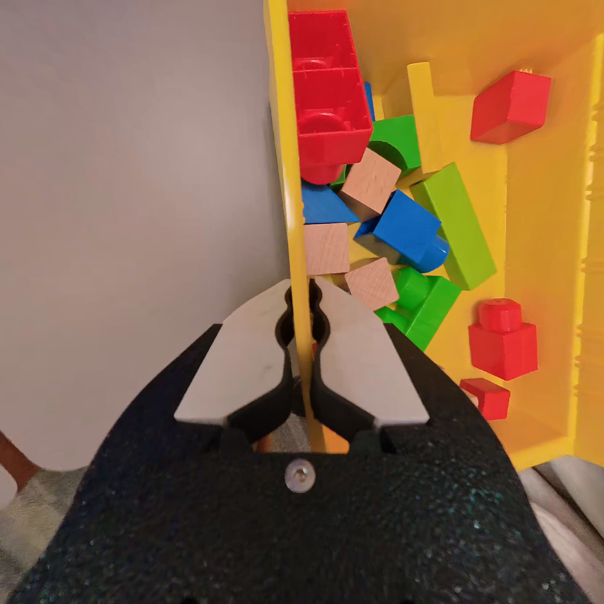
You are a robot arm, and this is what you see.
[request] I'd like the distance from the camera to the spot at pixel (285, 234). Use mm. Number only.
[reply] 193
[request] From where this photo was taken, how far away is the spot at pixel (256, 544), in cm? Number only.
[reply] 4.1
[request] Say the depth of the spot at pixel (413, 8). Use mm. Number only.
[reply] 117
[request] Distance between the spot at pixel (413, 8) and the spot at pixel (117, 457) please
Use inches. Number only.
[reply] 7.9
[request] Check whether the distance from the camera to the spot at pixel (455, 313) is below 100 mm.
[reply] no
